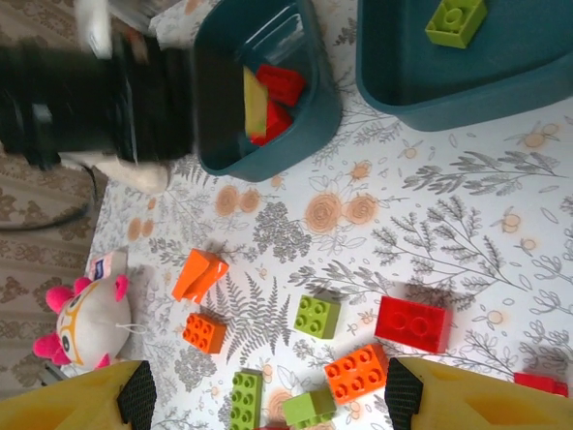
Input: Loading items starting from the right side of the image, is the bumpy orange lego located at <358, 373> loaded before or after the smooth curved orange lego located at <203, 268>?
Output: before
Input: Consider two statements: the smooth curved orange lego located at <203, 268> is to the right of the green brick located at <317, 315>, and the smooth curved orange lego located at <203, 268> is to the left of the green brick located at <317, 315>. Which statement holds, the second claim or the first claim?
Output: the second claim
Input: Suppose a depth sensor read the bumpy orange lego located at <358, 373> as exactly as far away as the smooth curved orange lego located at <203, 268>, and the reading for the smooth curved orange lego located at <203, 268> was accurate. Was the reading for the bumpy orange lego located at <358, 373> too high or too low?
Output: too high
